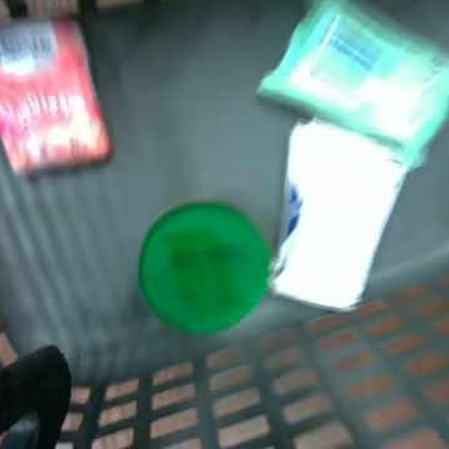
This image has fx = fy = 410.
A puck slides from the white pack at [337, 222] horizontally toward the right border of the image. Will it go over the image's central vertical line?
Answer:
no
Spin the picture half a turn in its own plane. Which side of the red packet at [40, 96] is the white pack at [337, 222] on then, left or right?
Answer:
left
If a banner gradually covered the image from the bottom up, which of the white pack at [337, 222] or the pale green pouch at [361, 64] would be hidden first?
Answer:
the white pack
To make the red packet at [40, 96] bump the pale green pouch at [361, 64] by a sideways shove, should the shove go leftward or rightward, as the camera sees it?
Answer:
rightward
